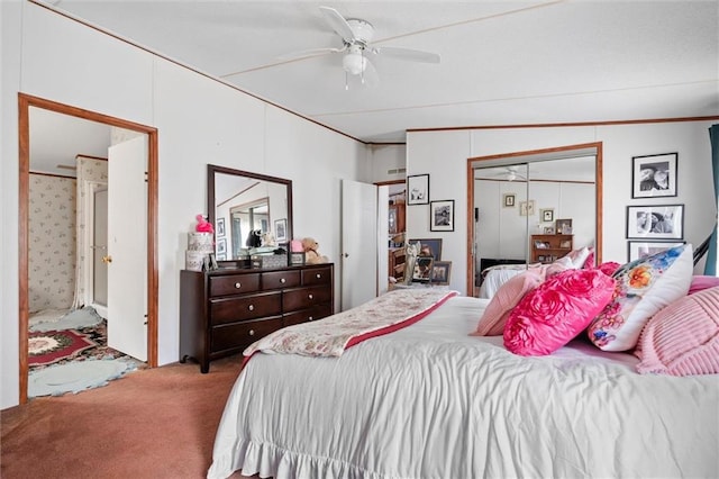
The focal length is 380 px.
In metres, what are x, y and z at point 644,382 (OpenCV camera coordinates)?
(0.86, 0.43, 1.16)

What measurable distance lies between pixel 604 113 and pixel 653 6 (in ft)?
6.26

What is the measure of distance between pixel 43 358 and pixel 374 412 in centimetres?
357

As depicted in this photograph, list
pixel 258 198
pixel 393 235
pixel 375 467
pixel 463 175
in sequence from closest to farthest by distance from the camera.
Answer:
1. pixel 375 467
2. pixel 258 198
3. pixel 463 175
4. pixel 393 235

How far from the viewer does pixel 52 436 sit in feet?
6.98

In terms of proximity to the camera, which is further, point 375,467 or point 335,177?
point 335,177

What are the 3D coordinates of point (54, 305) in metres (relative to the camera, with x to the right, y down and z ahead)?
(-4.82, 1.04, 6.08)

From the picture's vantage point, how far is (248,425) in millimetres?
1713

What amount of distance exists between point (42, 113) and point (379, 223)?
423 centimetres

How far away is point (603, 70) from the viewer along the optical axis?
3.09 m

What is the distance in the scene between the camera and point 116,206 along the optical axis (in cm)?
373

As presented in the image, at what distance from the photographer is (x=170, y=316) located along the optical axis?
11.0ft

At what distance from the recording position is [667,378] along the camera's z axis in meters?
1.16

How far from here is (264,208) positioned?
4191mm

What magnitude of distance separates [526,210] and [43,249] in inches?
282

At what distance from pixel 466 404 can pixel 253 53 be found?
9.73ft

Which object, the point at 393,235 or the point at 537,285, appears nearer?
the point at 537,285

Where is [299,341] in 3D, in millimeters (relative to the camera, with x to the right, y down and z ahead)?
(-263, 445, 1684)

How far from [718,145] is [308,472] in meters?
4.58

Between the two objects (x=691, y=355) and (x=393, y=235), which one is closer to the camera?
(x=691, y=355)

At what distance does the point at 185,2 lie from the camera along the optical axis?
95.3 inches

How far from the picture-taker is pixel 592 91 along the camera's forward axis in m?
3.51

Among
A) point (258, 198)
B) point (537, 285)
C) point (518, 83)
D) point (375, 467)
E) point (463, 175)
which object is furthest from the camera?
point (463, 175)
